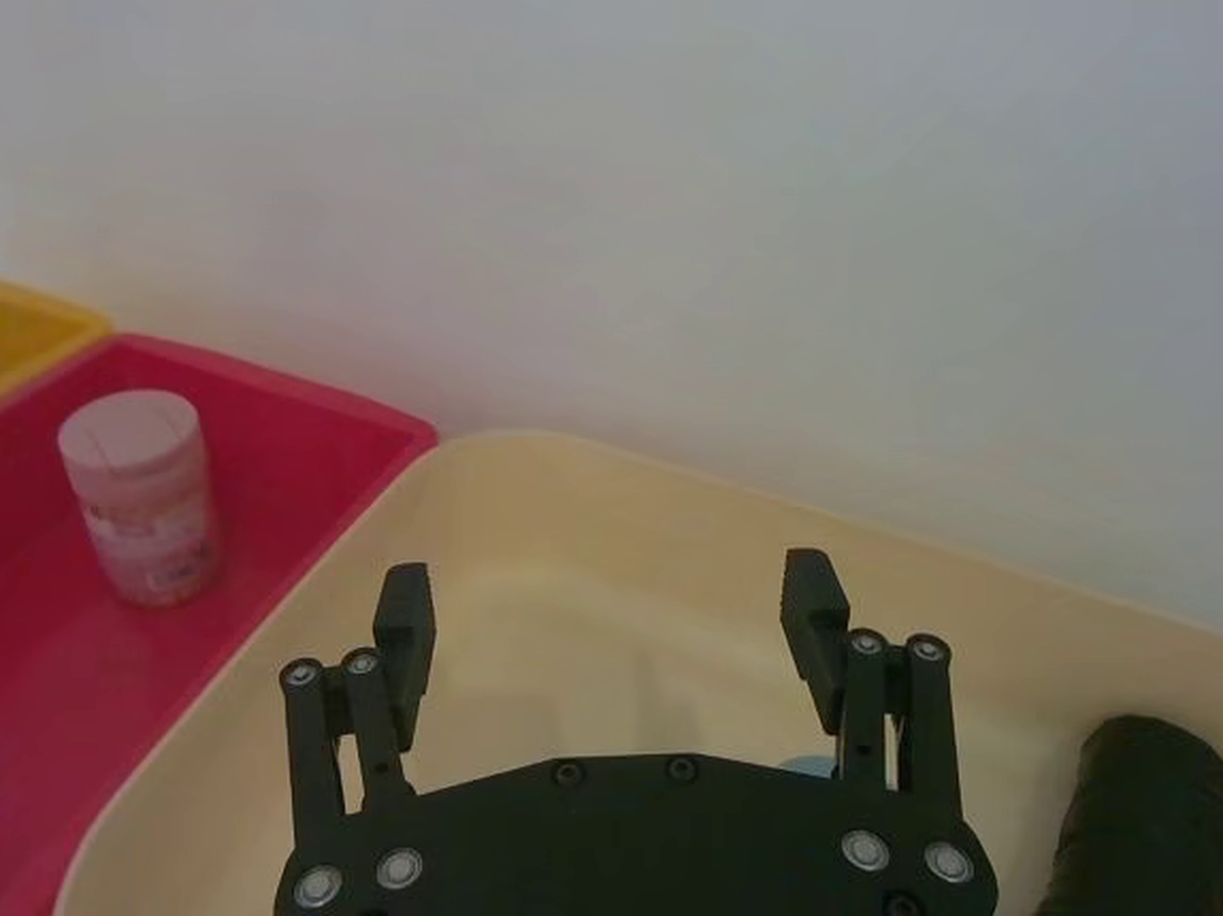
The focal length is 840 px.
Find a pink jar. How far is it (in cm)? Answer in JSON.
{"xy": [133, 448], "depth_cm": 31.0}
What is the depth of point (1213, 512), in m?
0.334
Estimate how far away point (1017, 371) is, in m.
0.335
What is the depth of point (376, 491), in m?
0.321
